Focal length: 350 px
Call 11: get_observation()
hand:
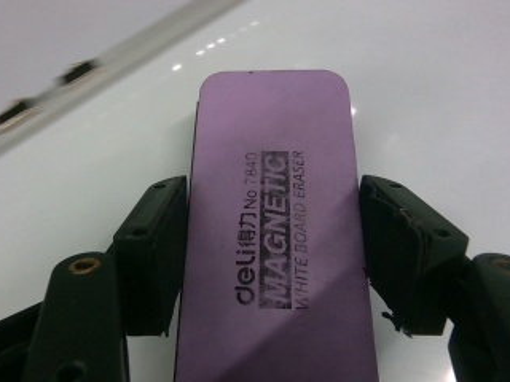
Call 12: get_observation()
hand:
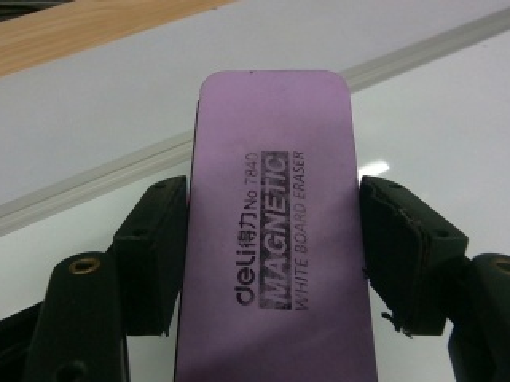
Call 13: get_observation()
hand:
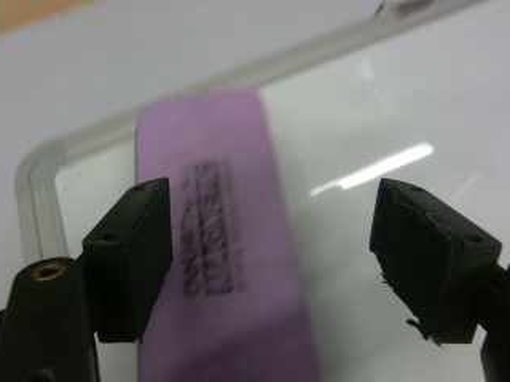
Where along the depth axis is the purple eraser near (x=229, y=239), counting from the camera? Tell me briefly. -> Depth: 9.0 cm.
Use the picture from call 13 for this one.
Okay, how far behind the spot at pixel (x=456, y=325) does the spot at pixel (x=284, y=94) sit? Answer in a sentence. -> The gap is 10.5 cm.
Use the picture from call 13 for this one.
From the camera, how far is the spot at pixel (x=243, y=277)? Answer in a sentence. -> It's 8.5 cm away.
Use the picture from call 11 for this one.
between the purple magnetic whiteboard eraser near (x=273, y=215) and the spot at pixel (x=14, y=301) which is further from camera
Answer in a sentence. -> The spot at pixel (x=14, y=301) is farther.
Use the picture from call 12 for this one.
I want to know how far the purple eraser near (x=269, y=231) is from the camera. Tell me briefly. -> Roughly 8.8 cm.
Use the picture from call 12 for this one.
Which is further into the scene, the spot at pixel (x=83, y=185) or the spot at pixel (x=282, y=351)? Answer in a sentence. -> The spot at pixel (x=83, y=185) is further.
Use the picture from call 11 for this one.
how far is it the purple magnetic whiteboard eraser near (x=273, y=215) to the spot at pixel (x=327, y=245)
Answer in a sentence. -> It comes to 1.5 cm.
